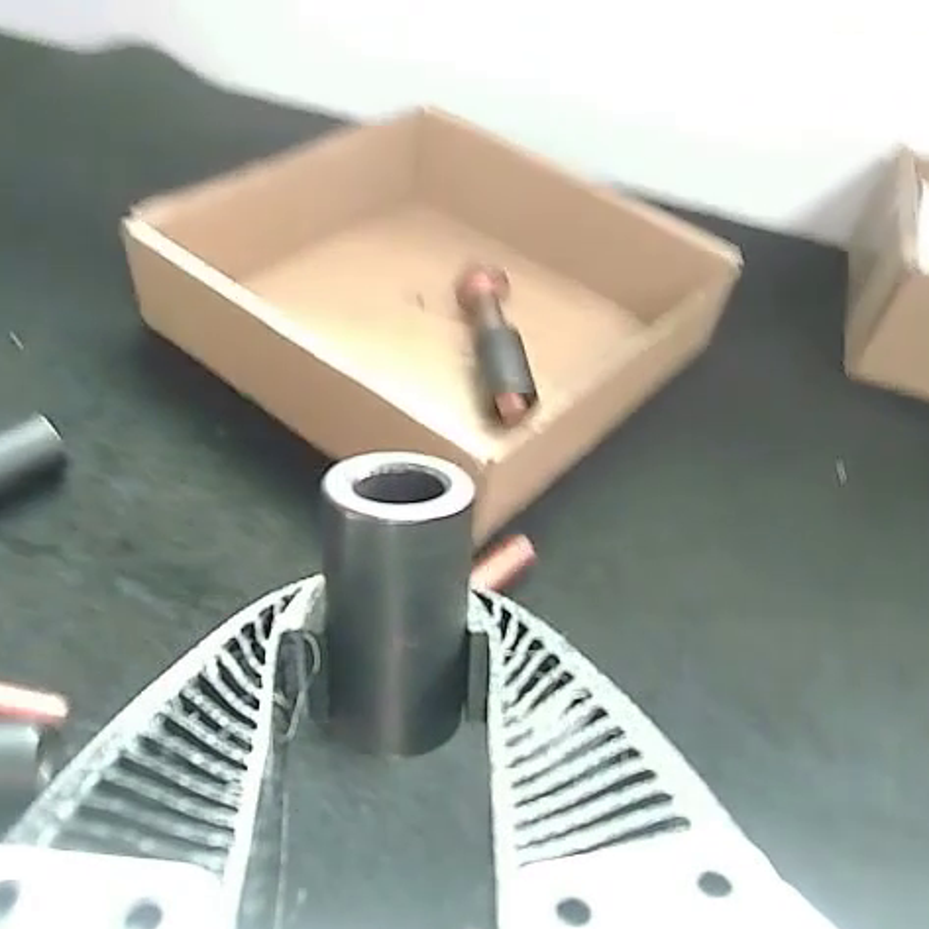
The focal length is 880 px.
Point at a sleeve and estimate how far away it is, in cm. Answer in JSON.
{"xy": [399, 570], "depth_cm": 11.5}
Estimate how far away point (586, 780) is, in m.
0.092
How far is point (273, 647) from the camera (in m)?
0.111
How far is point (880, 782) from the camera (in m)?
0.228
